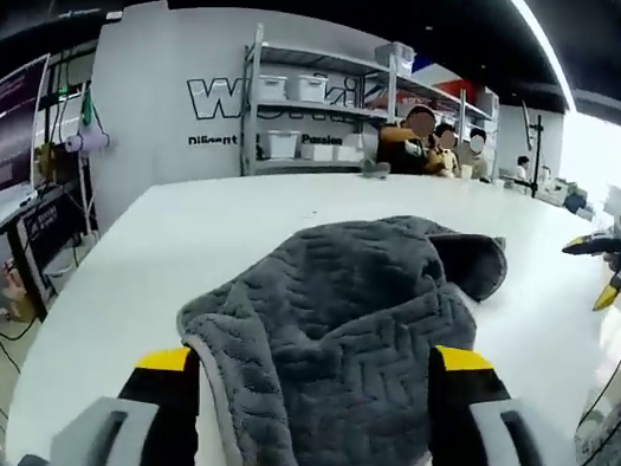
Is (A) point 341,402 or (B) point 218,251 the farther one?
(B) point 218,251

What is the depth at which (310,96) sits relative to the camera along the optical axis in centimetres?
202.1

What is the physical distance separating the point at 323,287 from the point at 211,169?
249.0 cm

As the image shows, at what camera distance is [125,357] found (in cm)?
16.1

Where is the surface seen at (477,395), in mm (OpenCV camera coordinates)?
(55, 55, 56)

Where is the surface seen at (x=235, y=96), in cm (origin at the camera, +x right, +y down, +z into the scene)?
(-80.6, -144.5, 229.0)

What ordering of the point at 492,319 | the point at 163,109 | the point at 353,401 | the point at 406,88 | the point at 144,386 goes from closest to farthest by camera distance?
the point at 144,386 < the point at 353,401 < the point at 492,319 < the point at 163,109 < the point at 406,88

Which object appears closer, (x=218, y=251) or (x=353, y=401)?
(x=353, y=401)

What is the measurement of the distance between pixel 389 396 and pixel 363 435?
35 millimetres

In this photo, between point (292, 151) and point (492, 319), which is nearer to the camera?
point (492, 319)

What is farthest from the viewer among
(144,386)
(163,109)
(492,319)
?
(163,109)

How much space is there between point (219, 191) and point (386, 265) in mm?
687

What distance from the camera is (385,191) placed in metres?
0.867

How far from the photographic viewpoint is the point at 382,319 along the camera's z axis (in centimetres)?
19.6

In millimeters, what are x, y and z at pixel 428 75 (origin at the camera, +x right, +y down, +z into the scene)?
(1896, -2609, 3159)

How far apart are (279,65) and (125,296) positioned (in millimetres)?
2840

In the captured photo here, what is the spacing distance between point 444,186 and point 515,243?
72.9 centimetres

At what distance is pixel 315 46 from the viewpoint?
2384 millimetres

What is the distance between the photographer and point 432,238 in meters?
0.287

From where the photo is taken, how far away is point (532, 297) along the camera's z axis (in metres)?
0.265

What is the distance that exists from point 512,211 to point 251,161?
195.3 cm

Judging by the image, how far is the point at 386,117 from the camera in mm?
2419

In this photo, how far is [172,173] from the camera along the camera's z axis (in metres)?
2.180
